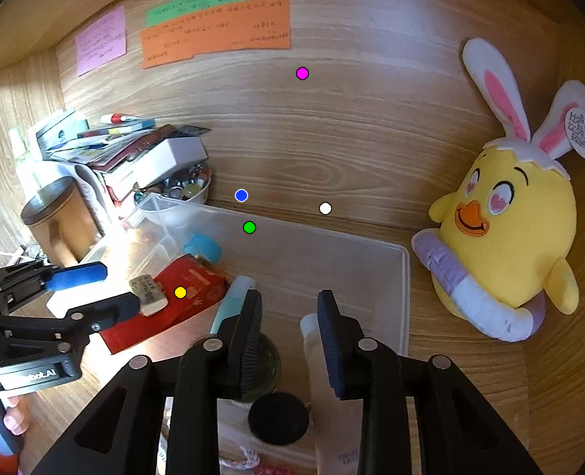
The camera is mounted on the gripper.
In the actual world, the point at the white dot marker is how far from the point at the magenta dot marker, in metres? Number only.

0.174

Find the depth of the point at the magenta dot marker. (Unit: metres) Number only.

0.220

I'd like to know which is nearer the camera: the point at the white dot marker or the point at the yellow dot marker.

point at the yellow dot marker

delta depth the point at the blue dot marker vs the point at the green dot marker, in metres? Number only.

0.128

